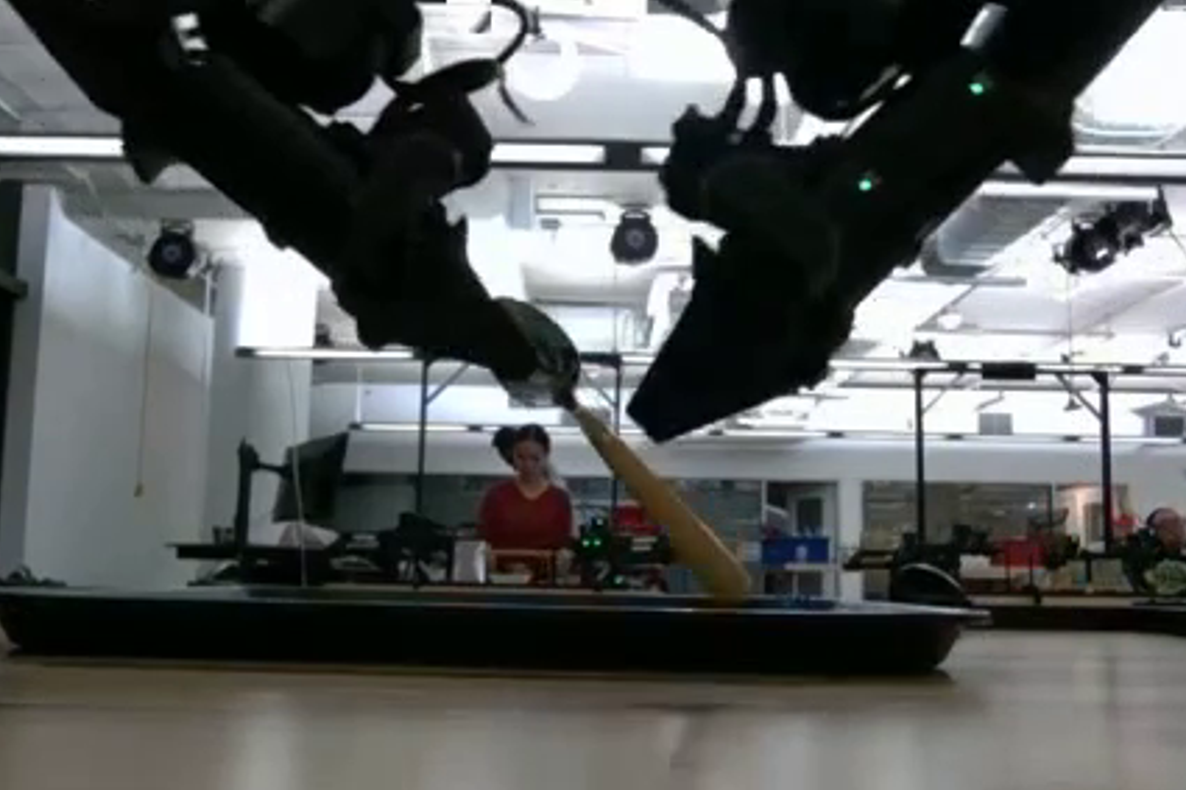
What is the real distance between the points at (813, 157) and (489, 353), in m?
0.173
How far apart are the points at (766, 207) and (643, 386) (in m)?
0.099
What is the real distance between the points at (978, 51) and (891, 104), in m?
0.074
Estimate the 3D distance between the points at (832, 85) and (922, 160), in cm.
5.4
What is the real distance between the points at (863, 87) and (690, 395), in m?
0.155
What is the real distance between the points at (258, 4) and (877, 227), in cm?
31.5
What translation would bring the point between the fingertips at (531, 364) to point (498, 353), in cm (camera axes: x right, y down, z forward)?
-1.6, -0.4, -1.2
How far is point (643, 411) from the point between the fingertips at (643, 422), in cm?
2.4
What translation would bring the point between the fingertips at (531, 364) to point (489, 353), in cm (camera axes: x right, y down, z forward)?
-2.0, -0.4, -1.3
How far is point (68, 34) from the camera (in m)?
0.403
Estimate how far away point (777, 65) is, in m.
0.411
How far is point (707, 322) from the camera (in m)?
0.383
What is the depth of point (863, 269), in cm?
38.6
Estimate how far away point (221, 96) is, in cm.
41.7
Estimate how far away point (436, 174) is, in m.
0.367
